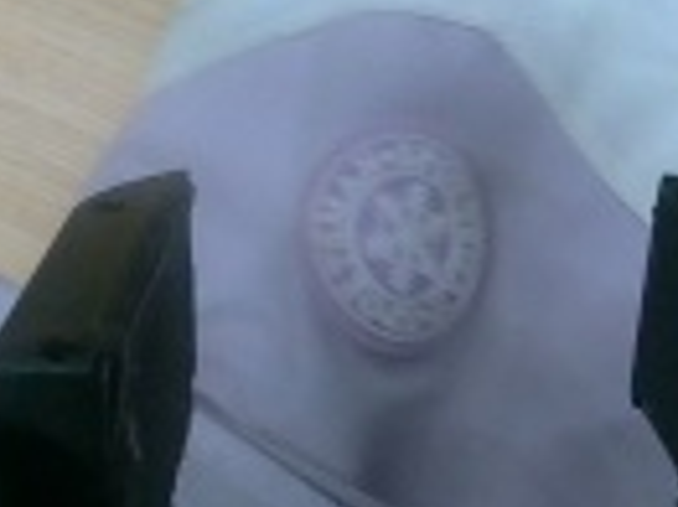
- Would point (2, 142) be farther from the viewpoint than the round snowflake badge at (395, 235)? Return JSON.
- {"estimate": true}
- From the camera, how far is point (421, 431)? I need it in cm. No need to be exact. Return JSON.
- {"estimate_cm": 13}
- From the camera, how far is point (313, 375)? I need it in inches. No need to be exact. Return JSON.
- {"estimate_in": 5}
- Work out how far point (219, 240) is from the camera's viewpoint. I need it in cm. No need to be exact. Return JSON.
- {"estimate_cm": 14}
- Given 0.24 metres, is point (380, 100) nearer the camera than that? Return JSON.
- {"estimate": true}
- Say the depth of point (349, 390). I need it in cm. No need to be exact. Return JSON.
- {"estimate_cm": 13}
